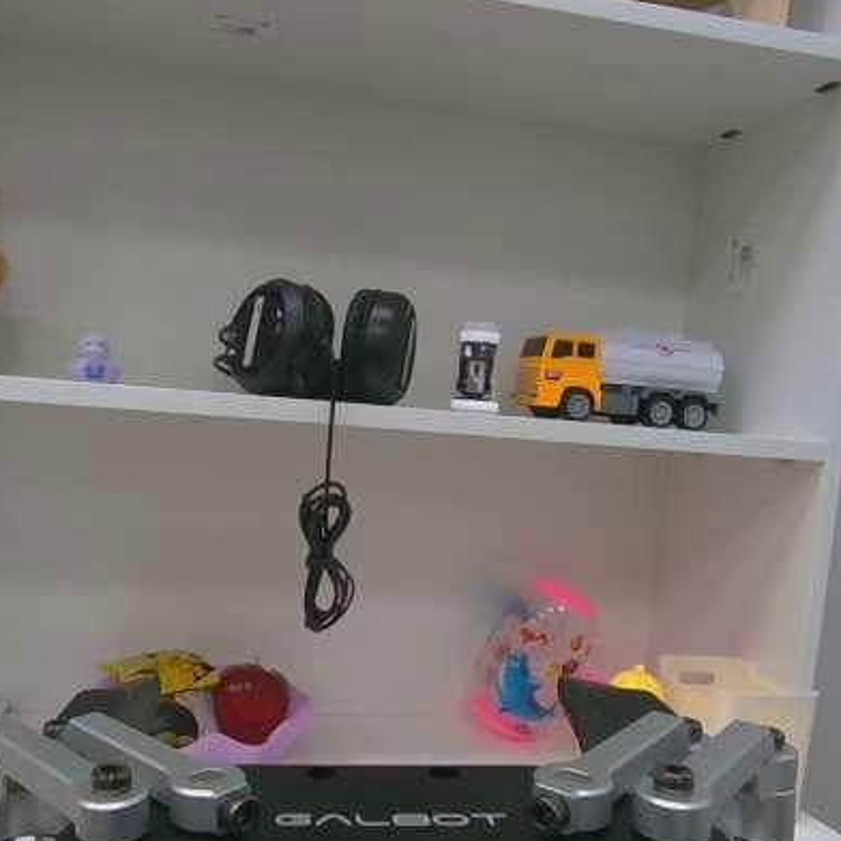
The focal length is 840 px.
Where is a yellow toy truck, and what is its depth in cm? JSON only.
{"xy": [633, 376], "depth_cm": 82.0}
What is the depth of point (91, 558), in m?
0.877
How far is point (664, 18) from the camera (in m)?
0.683
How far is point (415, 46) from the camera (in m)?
0.747
